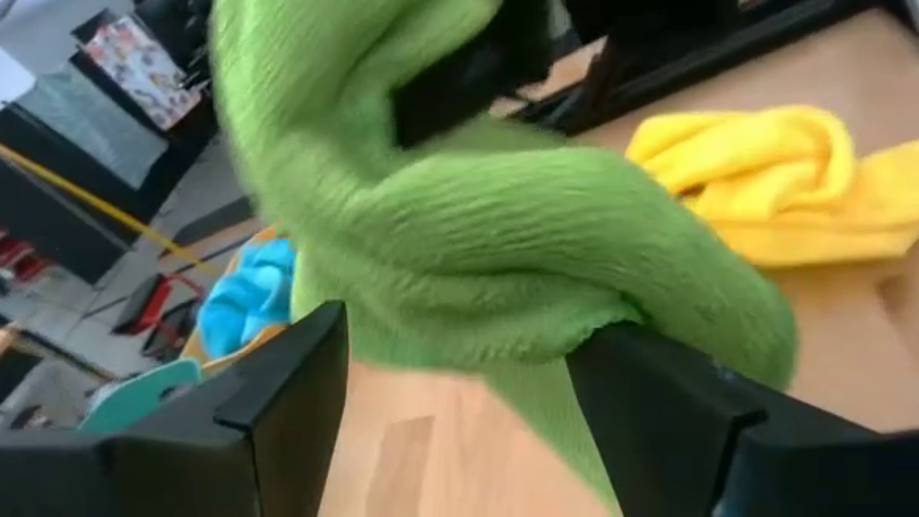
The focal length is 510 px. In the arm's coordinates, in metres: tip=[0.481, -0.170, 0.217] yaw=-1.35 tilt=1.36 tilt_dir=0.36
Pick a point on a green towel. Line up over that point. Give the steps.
Green towel: pixel (494, 241)
Where the gripper would land: (465, 327)
Gap right in the picture ≈ 0.018 m
Gap up in the picture ≈ -0.010 m (measured in the arm's xy plane; from this camera angle, the point appears above the landing spot)
Picture right, in the arm's axes = (cos(yaw), sin(yaw)) = (cos(-1.35), sin(-1.35)) = (0.219, -0.976)
Picture up, in the arm's axes = (-sin(yaw), cos(yaw)) = (0.976, 0.219)
Move = gap right × picture right + gap up × picture up = 0.018 × (0.219, -0.976) + (-0.010) × (0.976, 0.219) = (-0.006, -0.020) m
Target = tip + move = (0.481, -0.170) + (-0.006, -0.020) = (0.475, -0.190) m
Distance to move = √((-0.006)² + (-0.020)²) = 0.021 m
Lined up already (within 0.02 m)? 0.021 ≥ 0.02, so no
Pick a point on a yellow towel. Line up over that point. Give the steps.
Yellow towel: pixel (804, 207)
Where the gripper would land: (465, 327)
Gap right in the picture ≈ 0.134 m
Gap up in the picture ≈ 0.167 m
Picture right, in the arm's axes = (cos(yaw), sin(yaw)) = (cos(-1.35), sin(-1.35)) = (0.219, -0.976)
Picture up, in the arm's axes = (-sin(yaw), cos(yaw)) = (0.976, 0.219)
Move = gap right × picture right + gap up × picture up = 0.134 × (0.219, -0.976) + 0.167 × (0.976, 0.219) = (0.192, -0.094) m
Target = tip + move = (0.481, -0.170) + (0.192, -0.094) = (0.673, -0.264) m
Distance to move = √(0.192² + (-0.094)²) = 0.214 m
Lined up already (within 0.02 m)? 0.214 ≥ 0.02, so no
